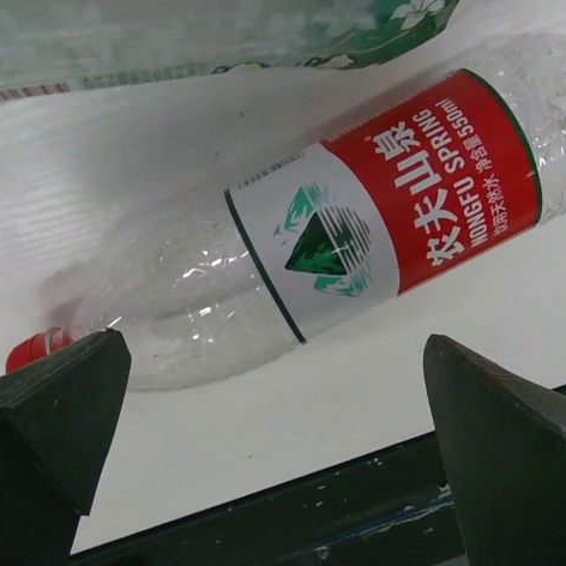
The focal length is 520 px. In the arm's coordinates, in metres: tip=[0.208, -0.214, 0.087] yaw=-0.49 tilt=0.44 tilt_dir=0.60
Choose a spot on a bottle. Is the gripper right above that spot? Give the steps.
Bottle: pixel (250, 266)
Going straight down, the gripper lands at: (262, 306)
Offset right in the image ~ -0.002 m
Offset up in the image ~ 0.012 m
Image right, in the arm's axes = (cos(yaw), sin(yaw)) = (cos(-0.49), sin(-0.49)) = (0.882, -0.471)
Image up, in the arm's axes = (-sin(yaw), cos(yaw)) = (0.471, 0.882)
Move = offset right * image right + offset up * image up = -0.002 * (0.882, -0.471) + 0.012 * (0.471, 0.882) = (0.004, 0.012) m
New position = tip + move = (0.208, -0.214) + (0.004, 0.012) = (0.212, -0.202) m
Distance to move = sqrt(0.004**2 + 0.012**2) = 0.013 m
Lined up (within 0.02 m)? 0.013 < 0.02, so yes
